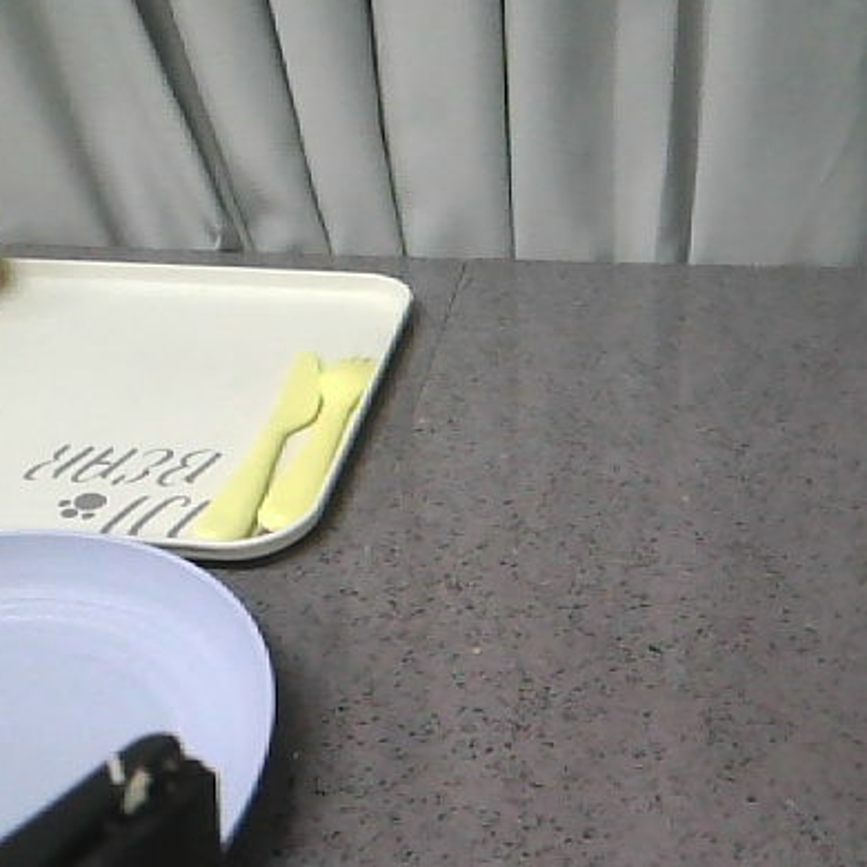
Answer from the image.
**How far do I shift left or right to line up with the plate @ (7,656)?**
That's 20.3 centimetres left.

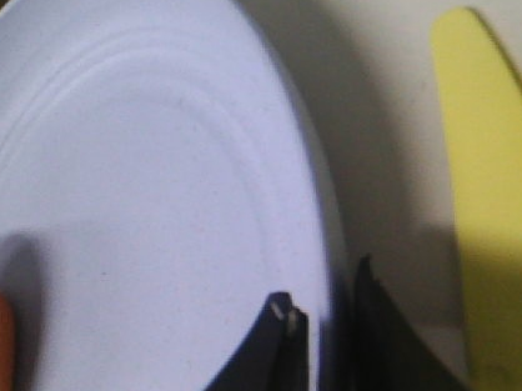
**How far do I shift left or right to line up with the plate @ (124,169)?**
That's 6.3 centimetres left.

